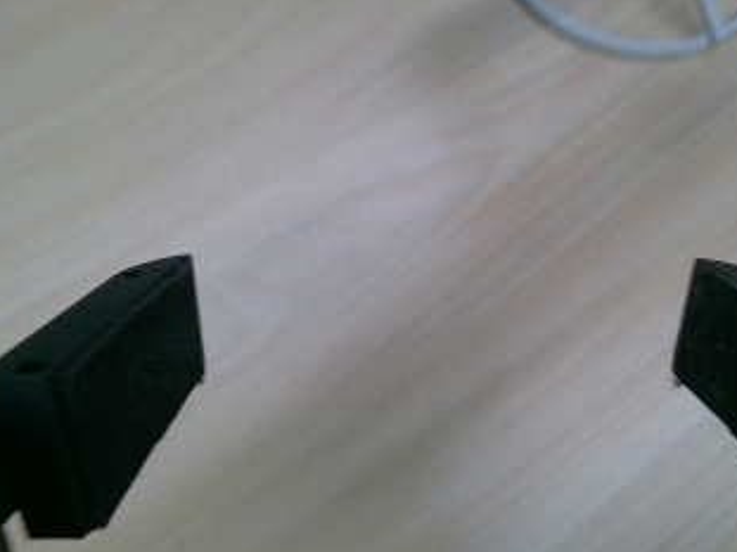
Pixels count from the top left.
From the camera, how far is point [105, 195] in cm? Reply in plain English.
The estimated depth of point [105, 195] from the camera is 21.9 cm.
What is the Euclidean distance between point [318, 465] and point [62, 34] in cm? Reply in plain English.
A straight line from point [318, 465] to point [62, 34] would be 22.3 cm long.
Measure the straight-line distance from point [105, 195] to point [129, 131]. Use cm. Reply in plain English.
Measured in 3D, the distance from point [105, 195] to point [129, 131] is 3.0 cm.
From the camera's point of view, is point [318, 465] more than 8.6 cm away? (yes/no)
yes
